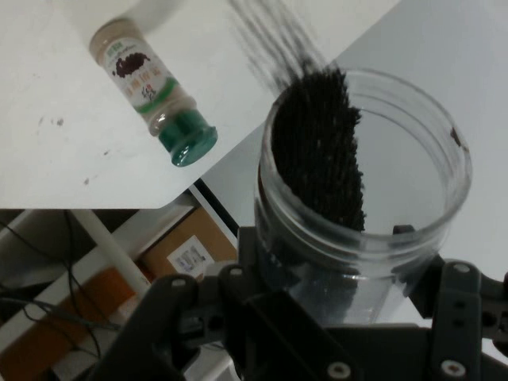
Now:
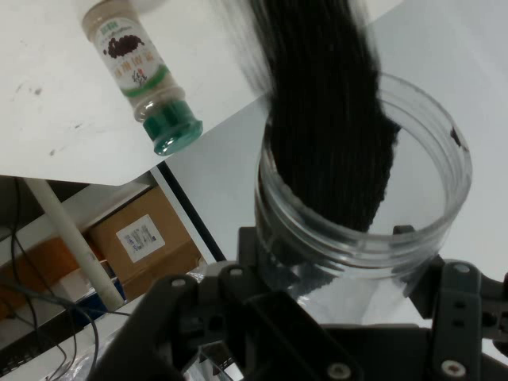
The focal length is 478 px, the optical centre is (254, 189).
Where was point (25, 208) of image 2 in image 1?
[78, 243]
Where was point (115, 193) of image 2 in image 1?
[161, 218]
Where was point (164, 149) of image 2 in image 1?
[181, 159]
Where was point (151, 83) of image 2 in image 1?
[160, 97]
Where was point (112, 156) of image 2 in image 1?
[146, 179]
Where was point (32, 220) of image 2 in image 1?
[85, 253]
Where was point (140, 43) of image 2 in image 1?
[145, 59]
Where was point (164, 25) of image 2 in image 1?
[172, 41]
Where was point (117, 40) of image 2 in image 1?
[123, 59]
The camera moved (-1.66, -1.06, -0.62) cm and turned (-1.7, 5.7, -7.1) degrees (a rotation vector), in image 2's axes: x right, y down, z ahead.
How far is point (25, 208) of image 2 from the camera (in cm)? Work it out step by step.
Same point in image 1: (78, 243)
Lens distortion: small
Without the rotation = (78, 243) rotated by (1.7, -5.7, 7.1) degrees = (18, 205)
Parallax in x = 18 − 25 = -7 px, too small to triangulate
Estimated depth ≈ 123.3 cm
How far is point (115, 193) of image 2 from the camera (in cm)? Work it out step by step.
Same point in image 1: (161, 218)
Lens distortion: small
Without the rotation = (161, 218) rotated by (1.7, -5.7, 7.1) degrees = (109, 189)
Parallax in x = 109 − 115 = -6 px, too small to triangulate
Estimated depth ≈ 115.9 cm
